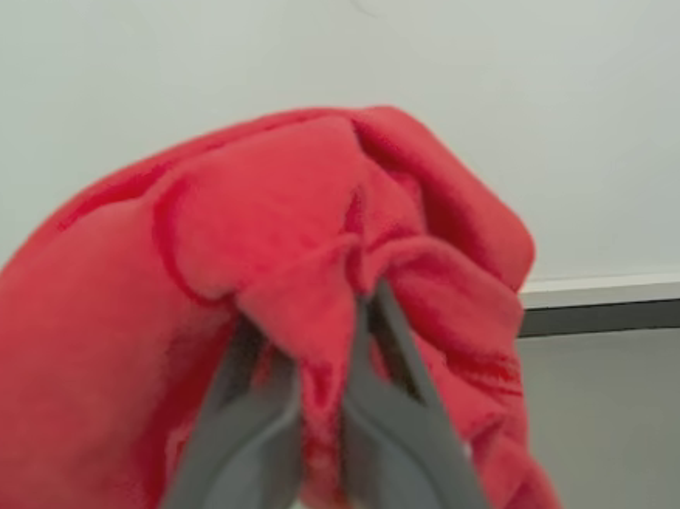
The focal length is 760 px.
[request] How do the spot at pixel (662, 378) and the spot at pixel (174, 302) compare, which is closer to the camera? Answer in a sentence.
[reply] The closer one is the spot at pixel (174, 302).
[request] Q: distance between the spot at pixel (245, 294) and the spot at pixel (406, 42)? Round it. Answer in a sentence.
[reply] I'd say 56 cm.
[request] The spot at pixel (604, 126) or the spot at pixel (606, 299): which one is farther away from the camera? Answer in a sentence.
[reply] My answer is the spot at pixel (606, 299).
